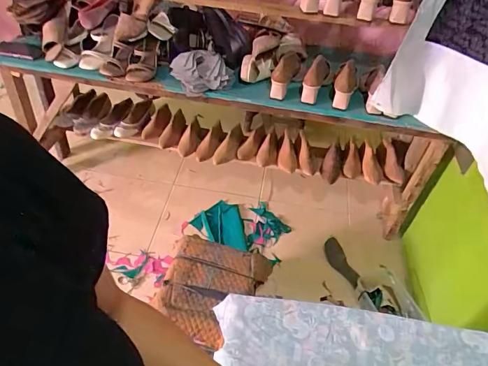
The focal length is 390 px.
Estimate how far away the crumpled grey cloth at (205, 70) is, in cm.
128.6
